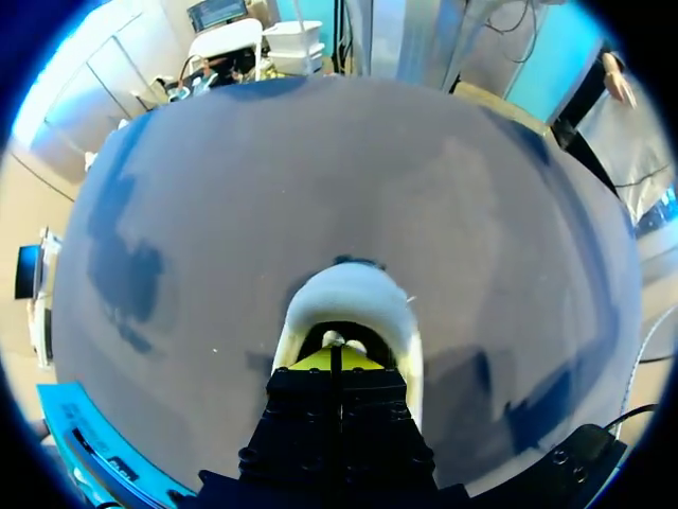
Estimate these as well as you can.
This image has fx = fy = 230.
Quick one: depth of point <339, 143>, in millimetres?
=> 224mm
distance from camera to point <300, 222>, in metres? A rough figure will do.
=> 0.20m
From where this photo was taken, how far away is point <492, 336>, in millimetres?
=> 166mm
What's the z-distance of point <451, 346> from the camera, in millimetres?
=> 167mm
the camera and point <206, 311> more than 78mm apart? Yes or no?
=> Yes
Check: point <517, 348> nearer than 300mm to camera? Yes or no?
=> Yes
